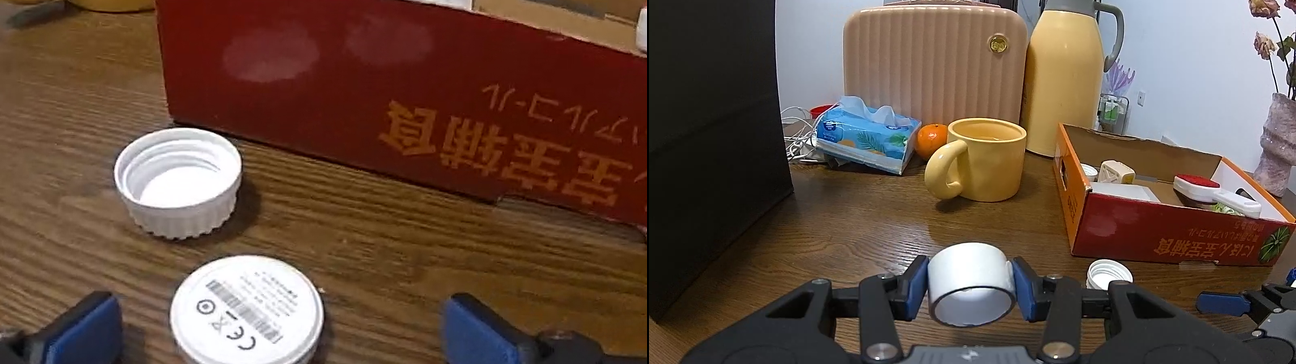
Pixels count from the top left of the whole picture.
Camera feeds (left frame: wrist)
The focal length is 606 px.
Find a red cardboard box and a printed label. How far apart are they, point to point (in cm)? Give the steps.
Red cardboard box: pixel (446, 94), depth: about 18.1 cm
Printed label: pixel (251, 317), depth: about 15.2 cm
Gap across the image: about 8.4 cm
Depth gap = 18.1 - 15.2 = 2.9 cm
Straight-line distance = sqrt(gap across the image^2 + depth gap^2) = sqrt(8.4^2 + 2.9^2) = 8.9 cm
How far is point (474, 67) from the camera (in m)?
0.17
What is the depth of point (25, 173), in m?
0.21
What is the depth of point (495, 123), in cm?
18.0
